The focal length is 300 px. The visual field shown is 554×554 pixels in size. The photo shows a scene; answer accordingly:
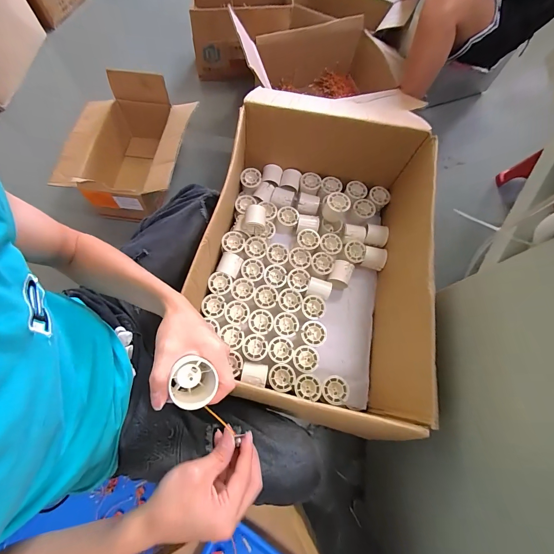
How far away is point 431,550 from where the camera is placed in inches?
26.21

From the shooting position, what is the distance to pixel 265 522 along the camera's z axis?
1.649 ft

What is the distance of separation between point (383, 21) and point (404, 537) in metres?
1.720

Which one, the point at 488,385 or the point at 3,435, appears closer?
the point at 3,435

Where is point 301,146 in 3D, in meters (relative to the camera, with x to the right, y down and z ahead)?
(0.052, -0.324, 0.736)

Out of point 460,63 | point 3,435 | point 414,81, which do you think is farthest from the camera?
point 460,63

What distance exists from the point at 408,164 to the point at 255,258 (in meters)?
0.413

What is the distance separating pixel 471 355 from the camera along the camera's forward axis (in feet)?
2.686

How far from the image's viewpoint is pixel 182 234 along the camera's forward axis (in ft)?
2.035

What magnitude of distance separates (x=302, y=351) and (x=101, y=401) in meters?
0.388

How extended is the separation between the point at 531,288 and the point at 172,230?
83.1 cm

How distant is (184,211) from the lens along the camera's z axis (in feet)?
2.086

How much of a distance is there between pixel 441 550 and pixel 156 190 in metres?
1.078

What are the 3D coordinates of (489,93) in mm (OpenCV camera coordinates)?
(895, -792, 1360)

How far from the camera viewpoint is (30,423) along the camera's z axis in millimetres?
243

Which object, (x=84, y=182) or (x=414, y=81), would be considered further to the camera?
(x=414, y=81)

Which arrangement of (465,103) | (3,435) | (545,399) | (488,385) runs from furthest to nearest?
(465,103) → (488,385) → (545,399) → (3,435)

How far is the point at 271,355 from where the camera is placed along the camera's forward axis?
2.103 feet

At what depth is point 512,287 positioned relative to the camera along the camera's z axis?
0.777 m

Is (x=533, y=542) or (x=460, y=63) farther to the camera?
(x=460, y=63)

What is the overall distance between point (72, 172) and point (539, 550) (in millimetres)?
1389

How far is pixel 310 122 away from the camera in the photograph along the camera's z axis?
670 millimetres

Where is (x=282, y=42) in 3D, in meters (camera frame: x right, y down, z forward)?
(0.011, -0.875, 1.089)
